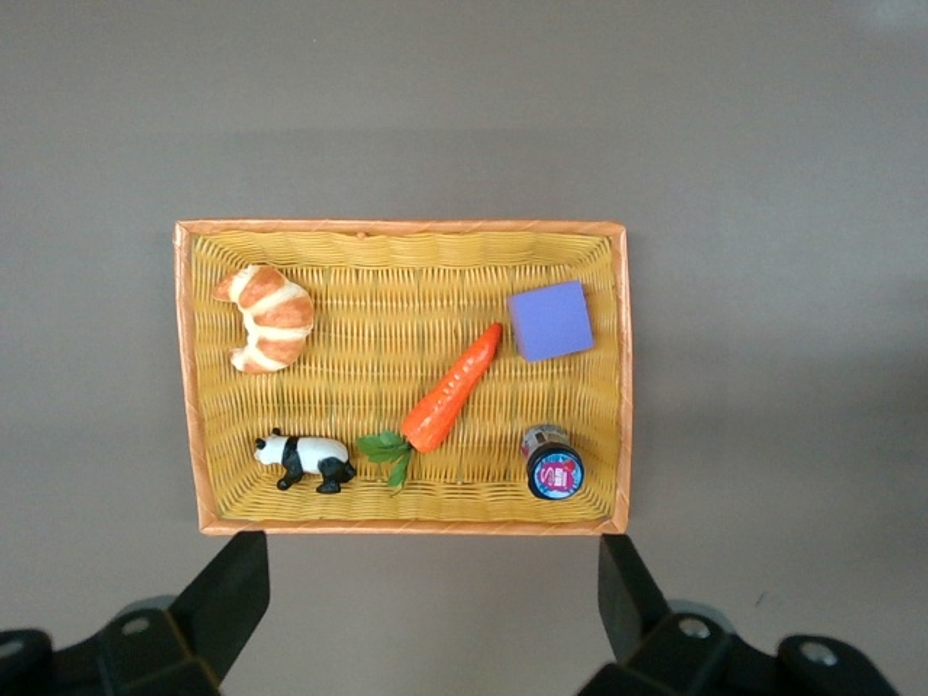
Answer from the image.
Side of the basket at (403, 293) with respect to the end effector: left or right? left
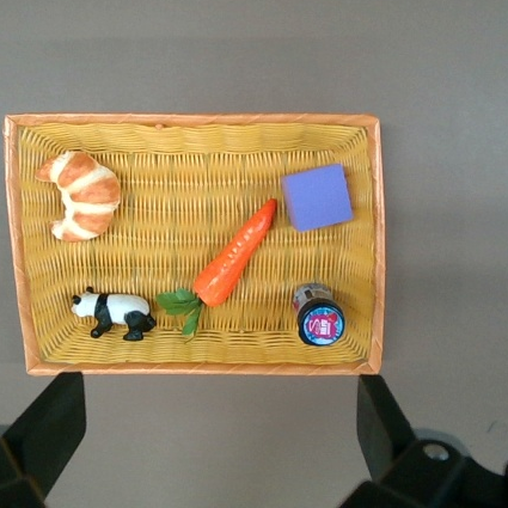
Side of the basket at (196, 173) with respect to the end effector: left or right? left
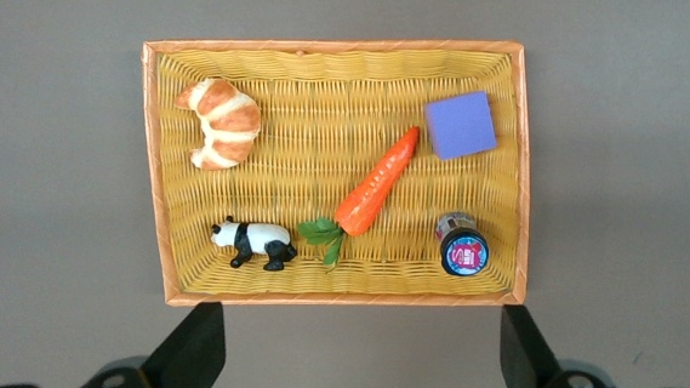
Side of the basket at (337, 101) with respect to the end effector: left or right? left
